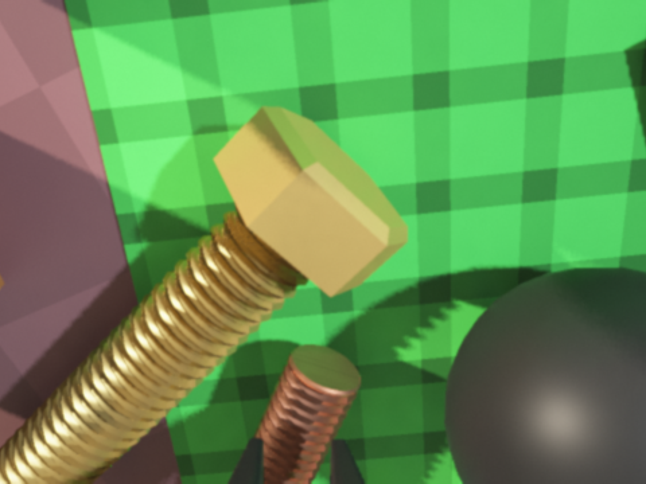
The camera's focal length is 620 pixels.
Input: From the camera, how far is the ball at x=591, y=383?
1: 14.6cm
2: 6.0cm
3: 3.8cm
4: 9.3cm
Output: 4
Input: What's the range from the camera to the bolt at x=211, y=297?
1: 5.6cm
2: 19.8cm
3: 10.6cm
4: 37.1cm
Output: 3
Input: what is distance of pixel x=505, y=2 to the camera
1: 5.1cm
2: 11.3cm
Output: 2
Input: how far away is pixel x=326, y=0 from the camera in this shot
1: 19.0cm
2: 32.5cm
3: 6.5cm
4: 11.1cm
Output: 4
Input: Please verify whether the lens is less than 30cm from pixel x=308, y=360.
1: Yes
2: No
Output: 1
